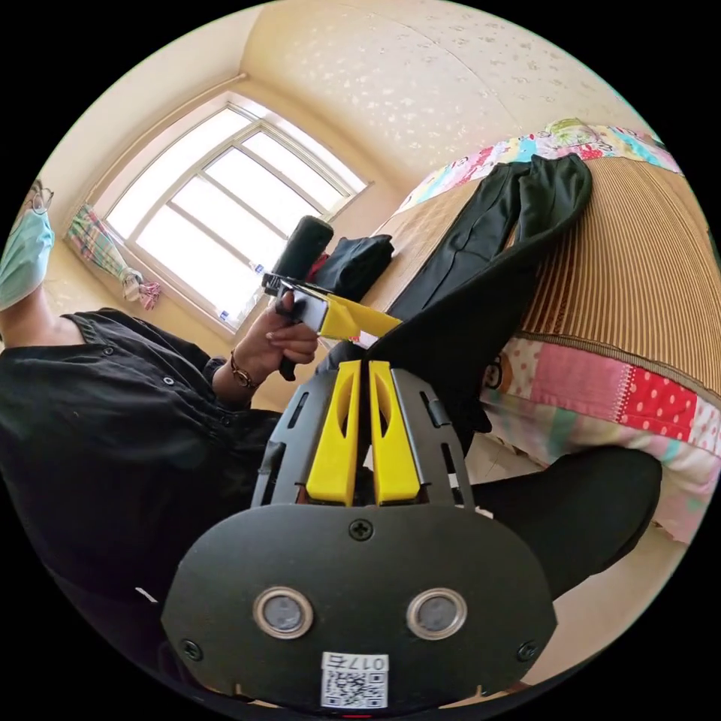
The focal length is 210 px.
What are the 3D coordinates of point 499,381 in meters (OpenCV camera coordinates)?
(0.224, 0.019, 0.293)

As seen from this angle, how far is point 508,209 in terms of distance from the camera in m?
0.402

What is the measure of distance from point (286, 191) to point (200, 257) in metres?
1.080

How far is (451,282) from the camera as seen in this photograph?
43.7 centimetres

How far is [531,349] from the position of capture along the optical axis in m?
0.248

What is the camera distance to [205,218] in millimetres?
1361

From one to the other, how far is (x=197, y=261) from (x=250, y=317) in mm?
794

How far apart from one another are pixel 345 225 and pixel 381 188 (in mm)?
654

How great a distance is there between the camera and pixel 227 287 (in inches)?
65.55

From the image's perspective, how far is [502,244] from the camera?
36.9 cm

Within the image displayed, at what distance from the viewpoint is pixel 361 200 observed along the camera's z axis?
5.684 feet

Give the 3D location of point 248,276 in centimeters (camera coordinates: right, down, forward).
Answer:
(-104.6, -88.1, 171.6)

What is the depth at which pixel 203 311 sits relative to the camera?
152.0cm

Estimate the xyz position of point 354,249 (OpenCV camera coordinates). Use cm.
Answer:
(-2.4, -51.9, 82.4)

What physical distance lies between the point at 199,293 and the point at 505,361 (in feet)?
7.409

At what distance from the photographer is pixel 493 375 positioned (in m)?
0.304
